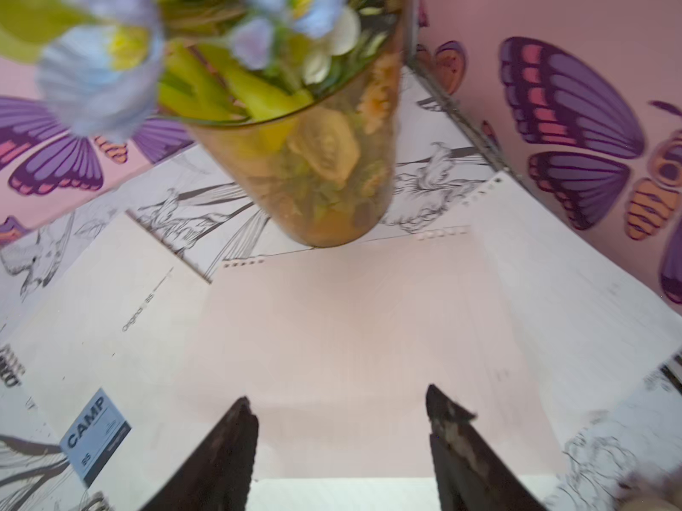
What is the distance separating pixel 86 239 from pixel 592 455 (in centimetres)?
54.2

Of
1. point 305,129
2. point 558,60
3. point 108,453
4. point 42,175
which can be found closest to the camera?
point 305,129

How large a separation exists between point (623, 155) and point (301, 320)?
0.923 feet

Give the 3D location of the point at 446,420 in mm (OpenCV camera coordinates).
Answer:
(31, 45, 84)

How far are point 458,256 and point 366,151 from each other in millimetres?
132

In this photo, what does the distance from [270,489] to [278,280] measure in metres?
0.16

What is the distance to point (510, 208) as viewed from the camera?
0.27 metres

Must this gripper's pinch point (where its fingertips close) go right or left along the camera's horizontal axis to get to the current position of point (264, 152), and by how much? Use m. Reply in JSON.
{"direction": "left", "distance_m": 0.043}

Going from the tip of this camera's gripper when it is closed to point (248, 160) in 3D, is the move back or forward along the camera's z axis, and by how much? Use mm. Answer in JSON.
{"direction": "forward", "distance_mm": 71}

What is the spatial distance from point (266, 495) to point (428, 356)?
0.534 feet

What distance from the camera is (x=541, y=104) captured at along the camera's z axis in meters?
0.26

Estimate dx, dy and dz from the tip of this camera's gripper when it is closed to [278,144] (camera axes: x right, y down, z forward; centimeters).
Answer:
(-3.5, -10.7, 6.1)

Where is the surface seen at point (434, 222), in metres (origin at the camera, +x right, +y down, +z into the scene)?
(0.092, -0.030, 0.280)

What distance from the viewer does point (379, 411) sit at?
0.23m

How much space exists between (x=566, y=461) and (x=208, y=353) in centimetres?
29.7

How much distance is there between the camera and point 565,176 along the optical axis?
0.27 m

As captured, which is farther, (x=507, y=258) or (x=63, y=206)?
(x=63, y=206)

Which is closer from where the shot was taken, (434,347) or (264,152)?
(264,152)

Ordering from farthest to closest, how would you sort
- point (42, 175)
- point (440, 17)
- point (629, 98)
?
point (42, 175)
point (440, 17)
point (629, 98)

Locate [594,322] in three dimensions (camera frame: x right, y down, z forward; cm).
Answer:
(19.9, 4.9, 22.5)

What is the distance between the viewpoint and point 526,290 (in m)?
0.24

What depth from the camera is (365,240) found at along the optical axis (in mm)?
288

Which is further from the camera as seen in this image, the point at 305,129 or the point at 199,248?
the point at 199,248

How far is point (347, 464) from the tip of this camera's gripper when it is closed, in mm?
162

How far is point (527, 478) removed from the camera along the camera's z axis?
0.20 meters

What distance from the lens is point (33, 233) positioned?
386mm

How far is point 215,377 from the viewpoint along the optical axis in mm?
268
